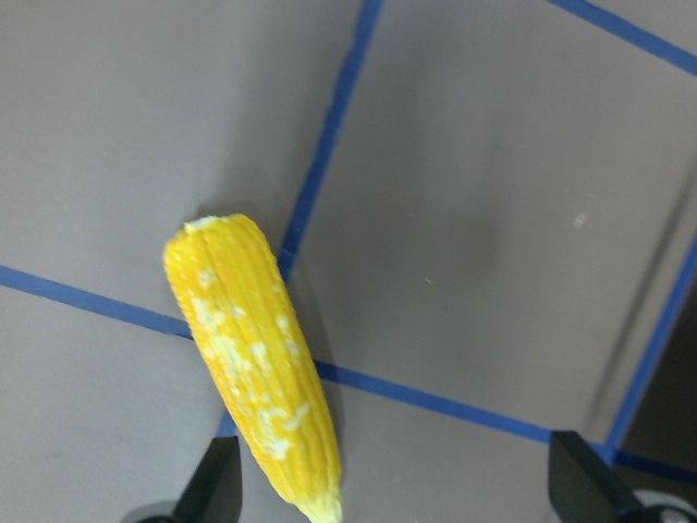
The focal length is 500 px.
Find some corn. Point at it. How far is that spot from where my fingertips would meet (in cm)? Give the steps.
Where the fingertips would meet: at (390, 444), depth: about 16.0 cm
Corn: at (223, 277), depth: about 23.2 cm
Forward = object depth - fingertip depth = 23.2 - 16.0 = 7.2 cm
Right of the fingertips: about -7.1 cm
Down from the fingertips: about -5.1 cm
Straight-line distance = sqrt(forward^2 + right^2 + down^2) = sqrt(7.2^2 + (-7.1)^2 + (-5.1)^2) = 11.3 cm
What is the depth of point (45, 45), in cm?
24.3
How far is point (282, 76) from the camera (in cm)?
26.3
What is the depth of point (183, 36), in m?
0.25
